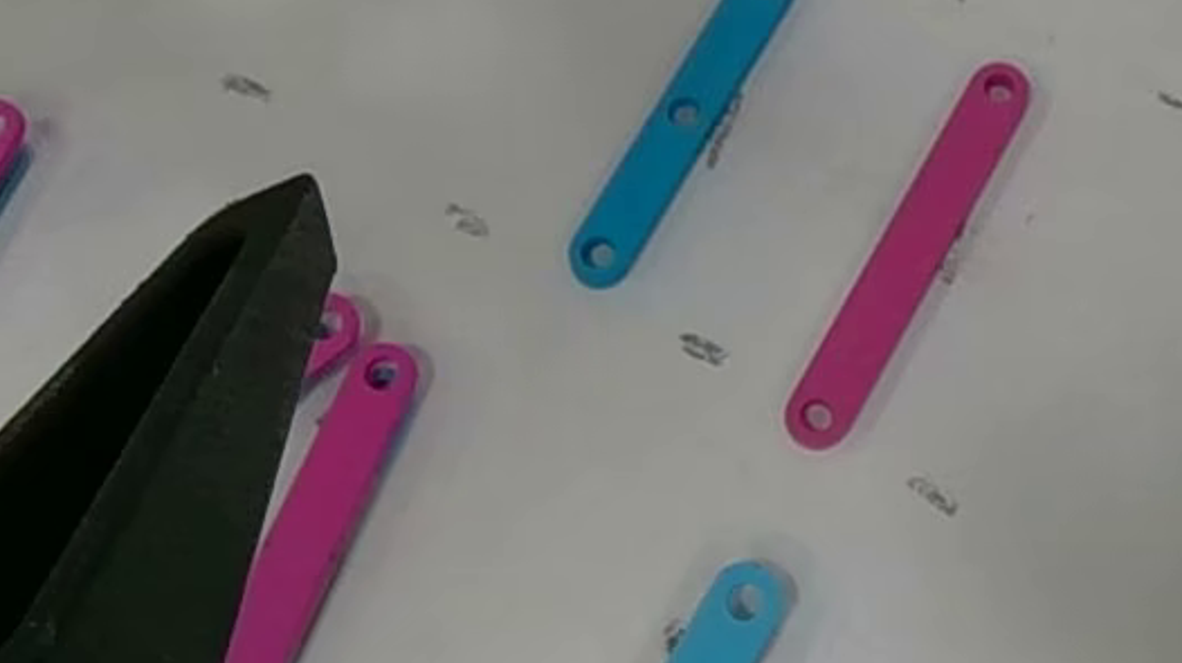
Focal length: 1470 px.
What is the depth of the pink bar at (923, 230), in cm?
44.0
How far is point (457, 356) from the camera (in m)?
0.42
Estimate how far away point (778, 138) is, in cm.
44.1
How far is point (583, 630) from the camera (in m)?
0.39
